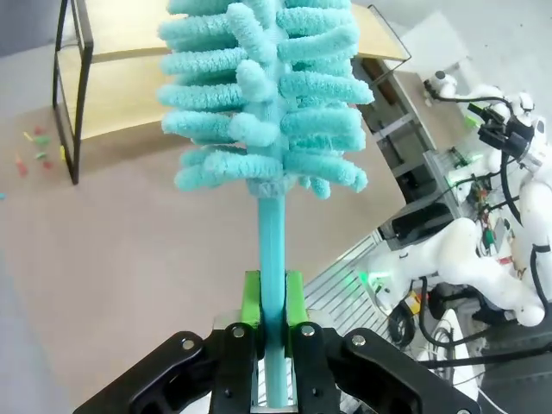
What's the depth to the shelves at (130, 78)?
0.48m
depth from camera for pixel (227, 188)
0.72m
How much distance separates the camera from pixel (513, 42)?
2.17m
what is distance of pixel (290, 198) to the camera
0.82m
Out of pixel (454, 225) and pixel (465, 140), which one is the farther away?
Pixel (465, 140)
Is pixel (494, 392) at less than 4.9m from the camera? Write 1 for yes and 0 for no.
1
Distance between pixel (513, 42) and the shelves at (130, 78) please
3.49m
